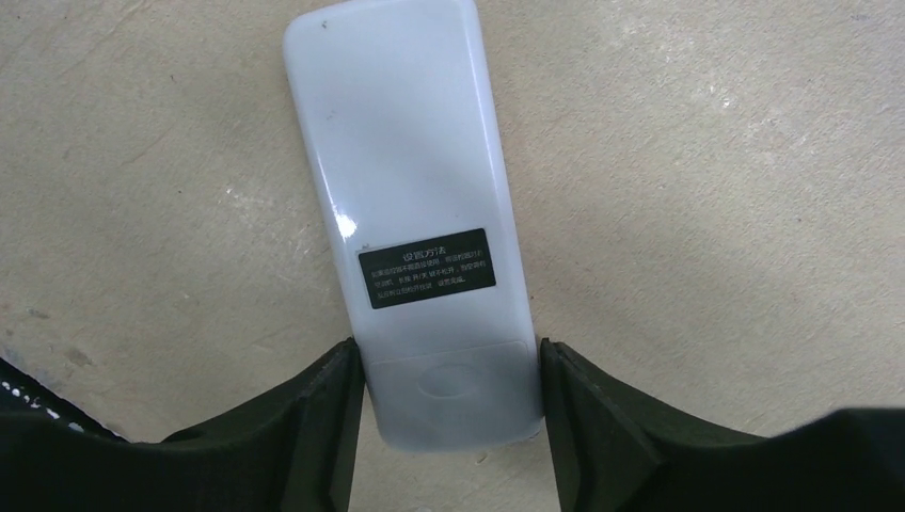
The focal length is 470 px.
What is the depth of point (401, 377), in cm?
13.5
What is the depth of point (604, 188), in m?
0.142
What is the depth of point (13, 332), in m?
0.164
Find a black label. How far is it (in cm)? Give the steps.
Pixel: (419, 271)
Edge pixels: (366, 281), (490, 256)
Size in pixels = √((490 − 366)² + (281 − 256)²) = 126 px
Real size ≈ 3.5 cm
Distance = focal length × real size / size in pixels = 470 × 3.5 / 126 = 13.1 cm
